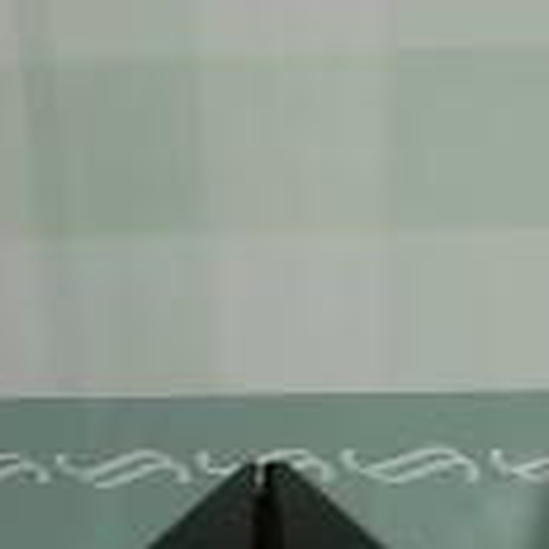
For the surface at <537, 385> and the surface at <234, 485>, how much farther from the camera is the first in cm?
9.3 cm
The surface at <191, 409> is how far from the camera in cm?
27.9 cm
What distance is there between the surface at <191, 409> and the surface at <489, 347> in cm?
7.7 cm
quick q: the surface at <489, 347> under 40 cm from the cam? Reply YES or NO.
YES
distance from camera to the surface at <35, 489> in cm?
28.6 cm
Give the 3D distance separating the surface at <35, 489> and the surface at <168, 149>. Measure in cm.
9.9 cm
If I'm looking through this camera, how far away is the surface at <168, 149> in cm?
25.9 cm
